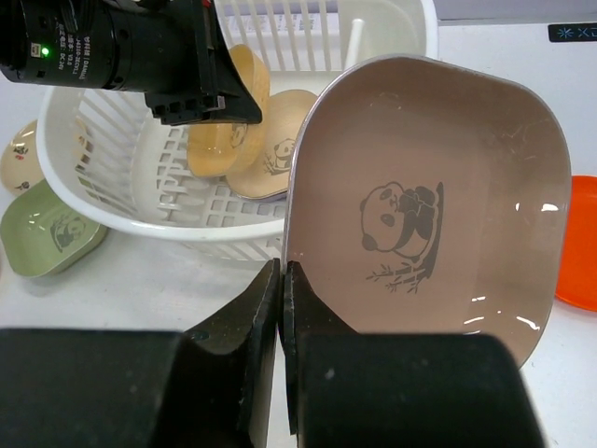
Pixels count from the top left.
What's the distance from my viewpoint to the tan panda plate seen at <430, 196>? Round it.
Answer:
Close to 0.19 meters.
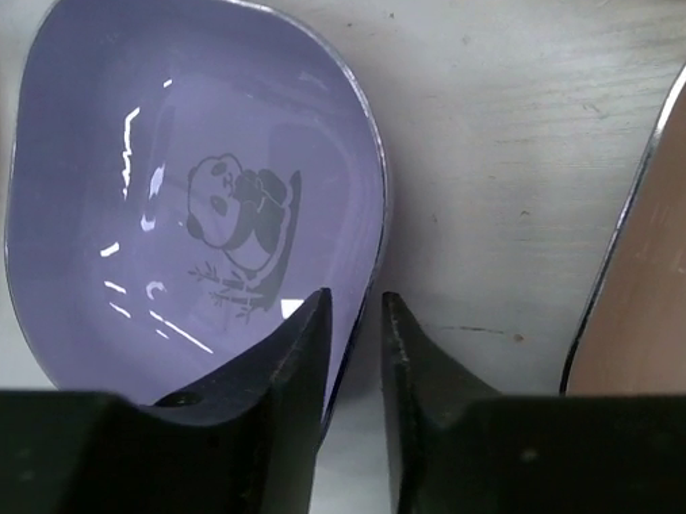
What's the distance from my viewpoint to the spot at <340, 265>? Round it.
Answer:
Close to 0.17 meters.
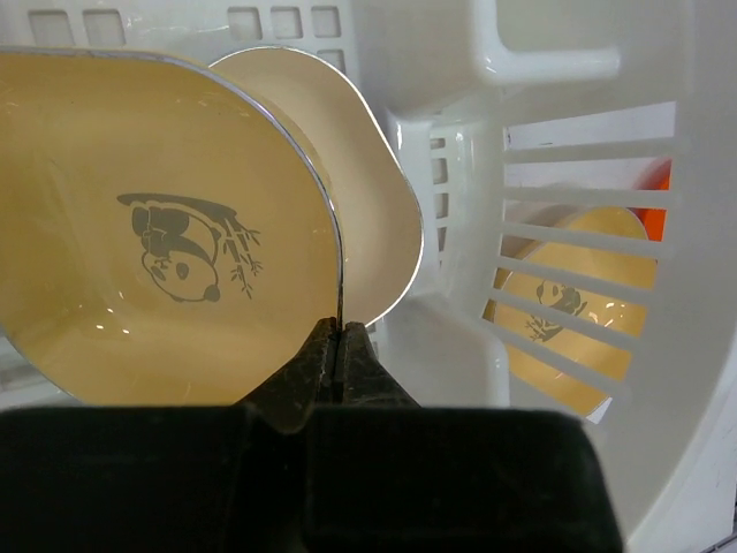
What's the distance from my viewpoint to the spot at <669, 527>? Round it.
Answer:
Close to 0.47 meters.
